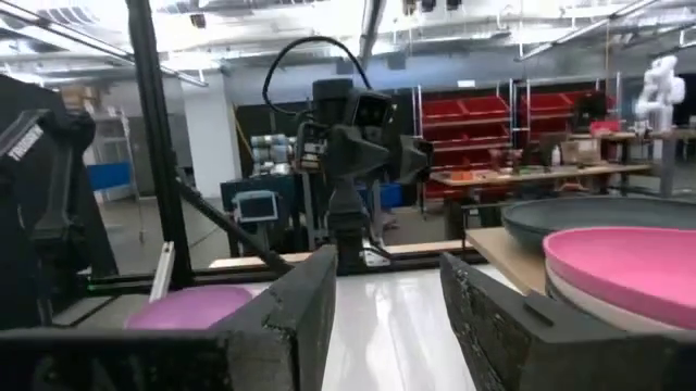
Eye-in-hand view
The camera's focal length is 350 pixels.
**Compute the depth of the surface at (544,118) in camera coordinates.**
About 3804 mm.

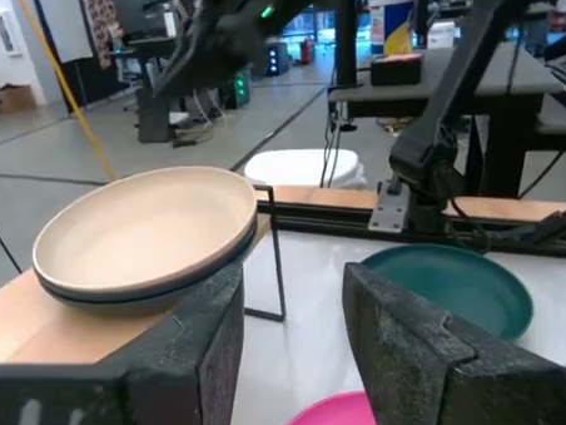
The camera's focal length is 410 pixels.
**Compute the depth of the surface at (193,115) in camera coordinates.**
About 4111 mm.

